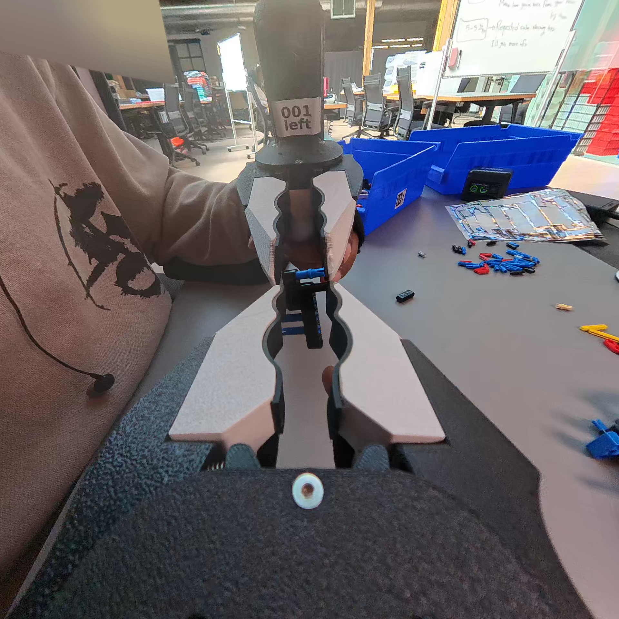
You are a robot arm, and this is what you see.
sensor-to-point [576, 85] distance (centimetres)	377
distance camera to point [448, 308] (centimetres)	30
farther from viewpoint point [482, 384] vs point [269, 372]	point [482, 384]
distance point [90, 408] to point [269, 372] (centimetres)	20
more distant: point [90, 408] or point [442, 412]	point [90, 408]
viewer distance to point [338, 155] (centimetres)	20
